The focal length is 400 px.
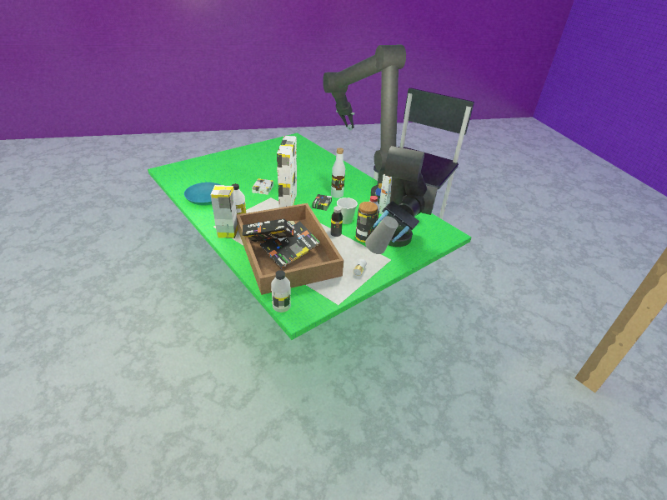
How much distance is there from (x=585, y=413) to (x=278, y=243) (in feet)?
4.999

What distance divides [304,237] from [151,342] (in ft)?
3.297

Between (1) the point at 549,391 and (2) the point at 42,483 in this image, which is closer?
(2) the point at 42,483

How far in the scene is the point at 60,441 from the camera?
1.569 metres

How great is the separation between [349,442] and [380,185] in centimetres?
108.4

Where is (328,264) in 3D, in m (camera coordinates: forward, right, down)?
(1.410, -0.016, 0.051)

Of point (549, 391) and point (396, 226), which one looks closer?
point (396, 226)

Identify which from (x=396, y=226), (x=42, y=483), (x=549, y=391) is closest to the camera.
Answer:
(x=396, y=226)

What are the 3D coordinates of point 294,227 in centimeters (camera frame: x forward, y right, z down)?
(156.4, -15.0, -8.5)

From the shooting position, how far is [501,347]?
2036mm

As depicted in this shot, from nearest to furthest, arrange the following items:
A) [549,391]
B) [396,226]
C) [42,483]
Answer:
[396,226] < [42,483] < [549,391]

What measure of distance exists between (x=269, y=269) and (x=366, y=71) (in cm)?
95.1

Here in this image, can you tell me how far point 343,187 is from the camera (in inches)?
74.22

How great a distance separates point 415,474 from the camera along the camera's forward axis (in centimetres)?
153.5

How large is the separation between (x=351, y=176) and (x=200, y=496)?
1.521 m

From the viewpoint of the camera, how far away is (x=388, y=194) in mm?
1743

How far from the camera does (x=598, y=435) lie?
169.5 centimetres

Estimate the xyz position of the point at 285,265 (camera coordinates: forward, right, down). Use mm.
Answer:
(1475, -175, 56)

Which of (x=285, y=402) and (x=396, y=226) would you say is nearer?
(x=396, y=226)

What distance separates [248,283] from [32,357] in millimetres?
1233

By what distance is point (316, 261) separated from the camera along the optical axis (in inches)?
60.08

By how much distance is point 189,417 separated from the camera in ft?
5.473

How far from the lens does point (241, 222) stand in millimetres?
1579
